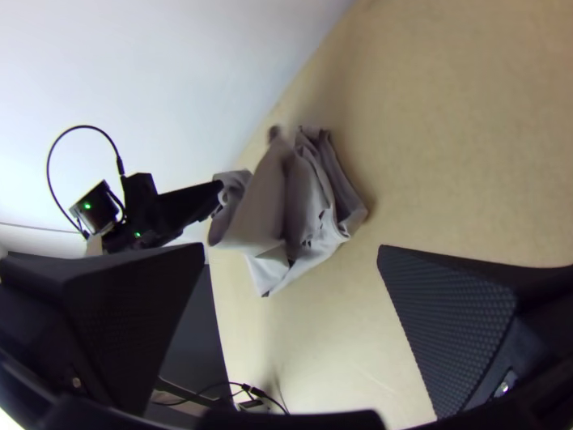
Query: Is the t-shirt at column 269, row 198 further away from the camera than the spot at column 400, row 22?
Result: Yes
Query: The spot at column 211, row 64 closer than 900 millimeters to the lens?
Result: Yes
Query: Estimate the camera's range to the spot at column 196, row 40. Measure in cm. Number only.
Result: 40.2
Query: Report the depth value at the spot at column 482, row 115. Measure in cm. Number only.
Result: 20.6
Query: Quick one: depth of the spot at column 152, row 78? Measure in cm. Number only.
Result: 45.4
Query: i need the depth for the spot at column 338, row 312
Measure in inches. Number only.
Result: 15.3
